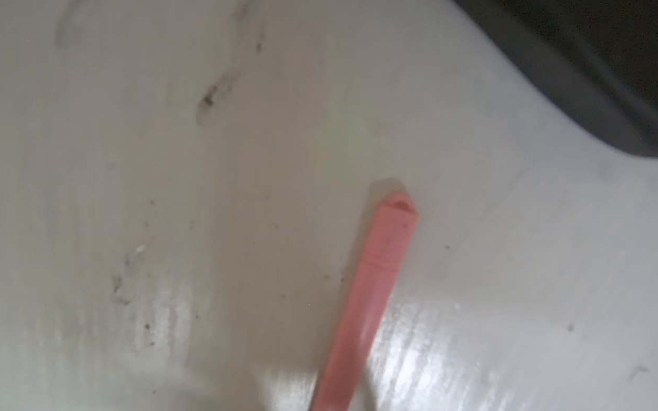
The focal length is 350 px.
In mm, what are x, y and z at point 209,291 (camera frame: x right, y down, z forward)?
(-27, 19, 79)

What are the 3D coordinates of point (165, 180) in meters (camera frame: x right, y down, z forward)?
(-0.033, -0.004, 0.071)

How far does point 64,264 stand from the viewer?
74mm

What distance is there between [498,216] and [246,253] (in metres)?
0.06

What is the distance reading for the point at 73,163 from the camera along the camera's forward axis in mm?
69

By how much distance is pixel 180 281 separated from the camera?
0.08m

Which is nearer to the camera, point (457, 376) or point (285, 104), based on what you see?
point (285, 104)

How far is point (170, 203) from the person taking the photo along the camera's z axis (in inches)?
2.86

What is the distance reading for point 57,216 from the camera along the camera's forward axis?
71 mm

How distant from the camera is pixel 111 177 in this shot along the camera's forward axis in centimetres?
7.0

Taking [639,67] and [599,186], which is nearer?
[639,67]

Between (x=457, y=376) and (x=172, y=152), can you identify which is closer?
(x=172, y=152)

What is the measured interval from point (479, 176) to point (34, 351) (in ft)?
0.35

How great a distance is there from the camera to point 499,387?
0.09 m

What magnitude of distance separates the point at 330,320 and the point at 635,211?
0.242 feet

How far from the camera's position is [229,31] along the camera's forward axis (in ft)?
0.22

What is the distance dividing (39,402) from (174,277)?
1.93 inches

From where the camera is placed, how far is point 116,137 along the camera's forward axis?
0.07m

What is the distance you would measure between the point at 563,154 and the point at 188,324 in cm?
9.1

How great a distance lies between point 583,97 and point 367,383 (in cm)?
7.4

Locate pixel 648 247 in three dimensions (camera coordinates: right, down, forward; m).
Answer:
(0.076, 0.010, 0.085)
